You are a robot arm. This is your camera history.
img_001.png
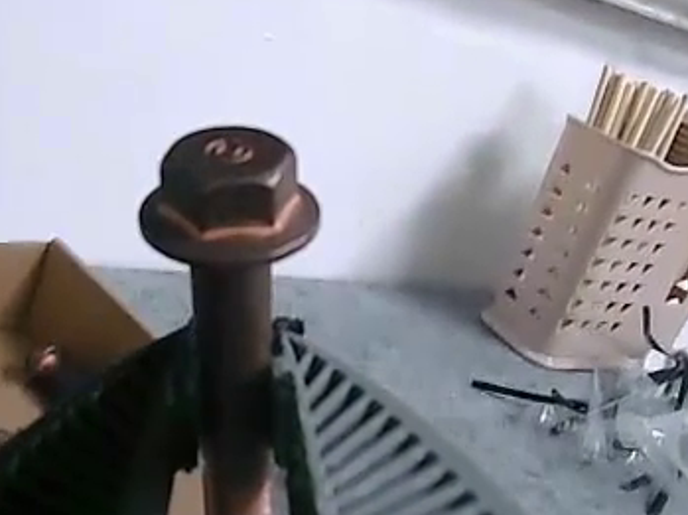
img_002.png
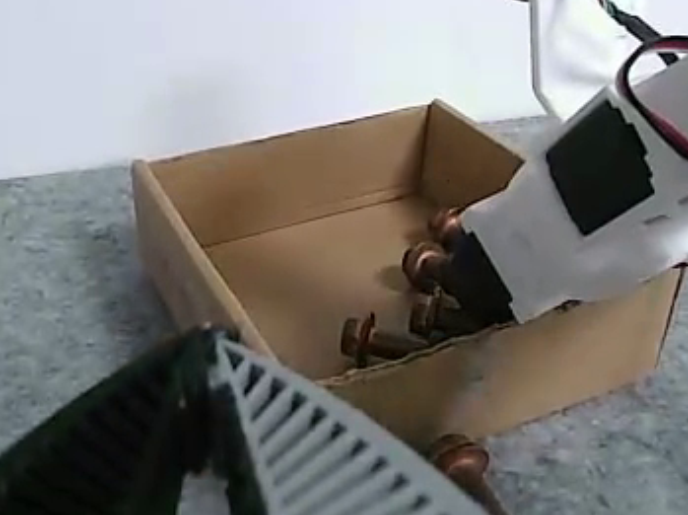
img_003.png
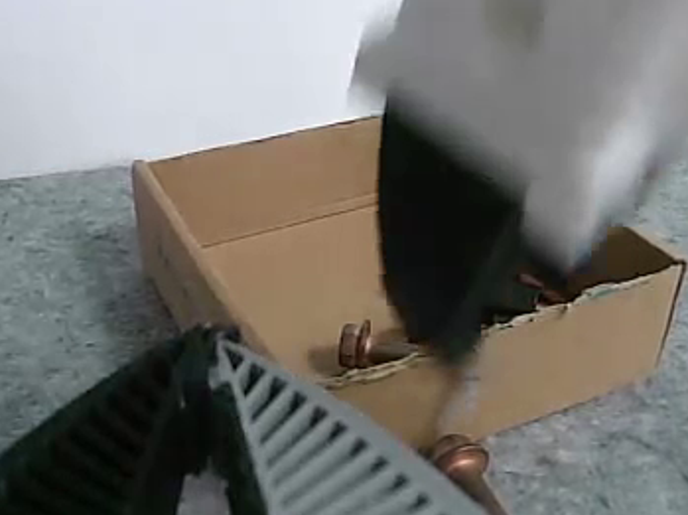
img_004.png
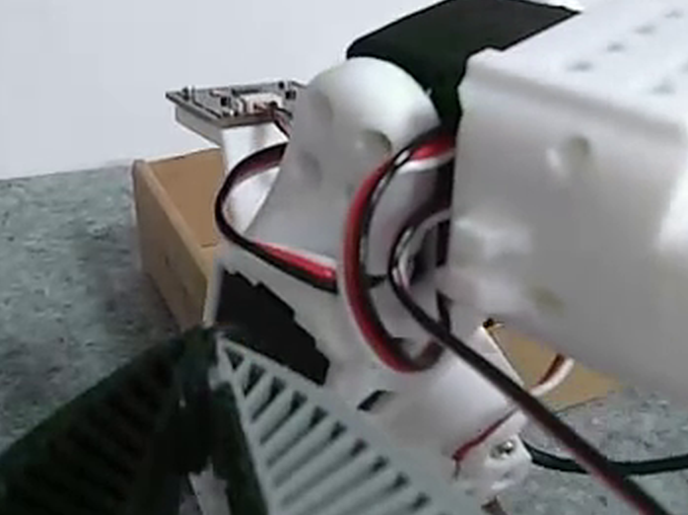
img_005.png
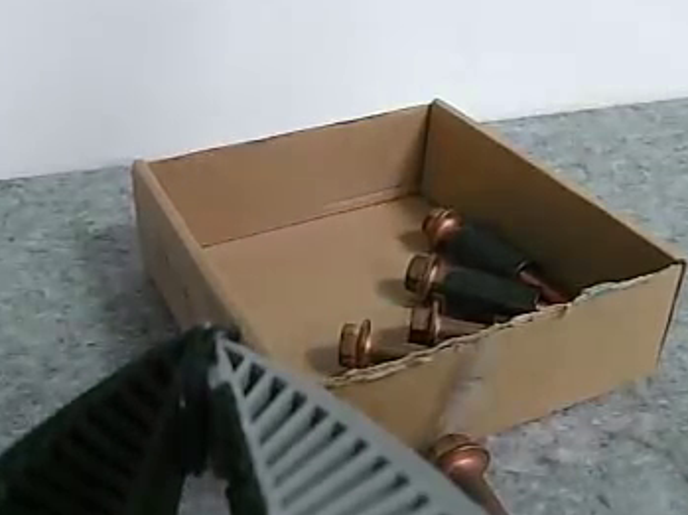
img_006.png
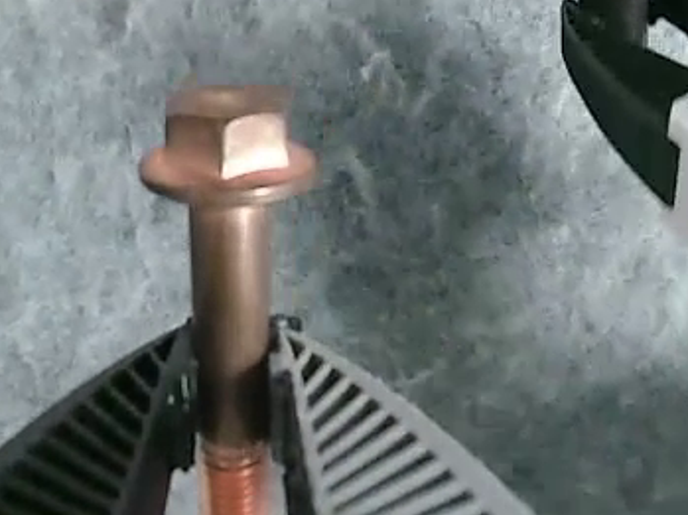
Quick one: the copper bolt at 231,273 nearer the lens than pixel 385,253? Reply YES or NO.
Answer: YES
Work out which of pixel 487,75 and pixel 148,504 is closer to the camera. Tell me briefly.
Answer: The closer one is pixel 148,504.
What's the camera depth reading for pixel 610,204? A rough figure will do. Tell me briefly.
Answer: Close to 0.31 m.
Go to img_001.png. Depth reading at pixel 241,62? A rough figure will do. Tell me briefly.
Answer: About 0.53 m.
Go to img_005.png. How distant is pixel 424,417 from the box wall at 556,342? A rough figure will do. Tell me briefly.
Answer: Approximately 0.05 m.
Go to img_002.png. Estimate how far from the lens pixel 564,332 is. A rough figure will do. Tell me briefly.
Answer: 0.29 m or so.
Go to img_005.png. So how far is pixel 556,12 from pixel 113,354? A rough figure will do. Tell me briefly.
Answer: My estimate is 0.32 m.
